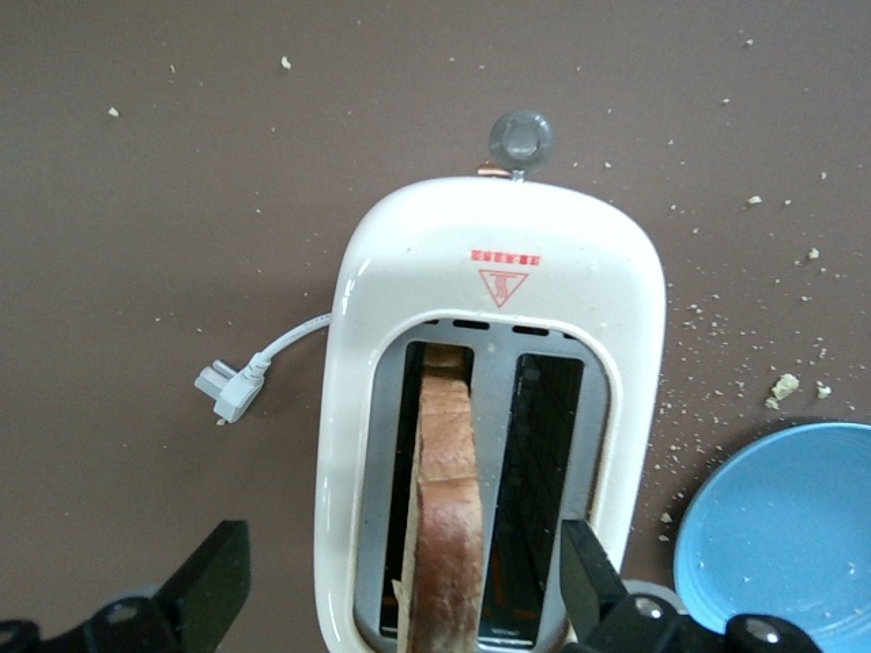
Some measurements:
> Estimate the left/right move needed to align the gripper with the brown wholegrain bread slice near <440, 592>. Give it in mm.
Roughly 10 millimetres to the right for the brown wholegrain bread slice near <440, 592>.
